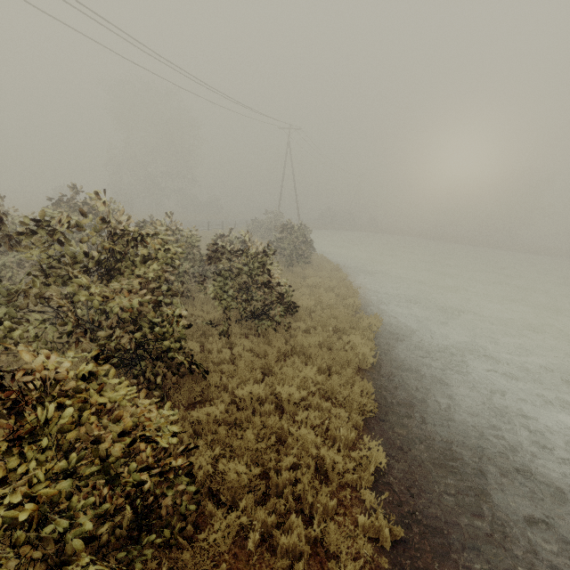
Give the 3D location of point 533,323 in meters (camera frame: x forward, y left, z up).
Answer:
(13.95, -12.14, -1.90)

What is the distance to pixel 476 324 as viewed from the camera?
12742mm

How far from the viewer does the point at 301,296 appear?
503 inches

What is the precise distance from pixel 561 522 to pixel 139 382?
23.4ft

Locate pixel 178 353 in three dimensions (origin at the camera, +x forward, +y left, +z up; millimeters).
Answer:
(5227, 1952, -1249)

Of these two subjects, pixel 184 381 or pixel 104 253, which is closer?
pixel 104 253

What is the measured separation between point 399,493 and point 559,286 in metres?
30.2

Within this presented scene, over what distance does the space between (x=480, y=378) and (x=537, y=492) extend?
3722mm

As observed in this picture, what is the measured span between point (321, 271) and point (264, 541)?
1441cm

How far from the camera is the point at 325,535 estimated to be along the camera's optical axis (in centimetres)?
371

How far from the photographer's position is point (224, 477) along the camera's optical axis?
3.99 meters

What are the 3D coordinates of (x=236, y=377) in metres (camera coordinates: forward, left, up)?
(6.20, 1.06, -2.01)

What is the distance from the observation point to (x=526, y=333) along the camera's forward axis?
40.9 ft

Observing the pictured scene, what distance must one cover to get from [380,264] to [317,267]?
8.93 meters

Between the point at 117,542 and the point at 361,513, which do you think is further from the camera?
the point at 361,513

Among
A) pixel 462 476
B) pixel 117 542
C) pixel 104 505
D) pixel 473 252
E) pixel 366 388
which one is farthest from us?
pixel 473 252

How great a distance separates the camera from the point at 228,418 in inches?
201

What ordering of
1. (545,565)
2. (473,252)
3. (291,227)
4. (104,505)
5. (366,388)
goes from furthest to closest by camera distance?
(473,252) > (291,227) > (366,388) > (545,565) > (104,505)

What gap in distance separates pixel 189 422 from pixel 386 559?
11.9 ft

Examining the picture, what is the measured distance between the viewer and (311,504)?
13.2 ft

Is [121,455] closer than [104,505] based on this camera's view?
Yes
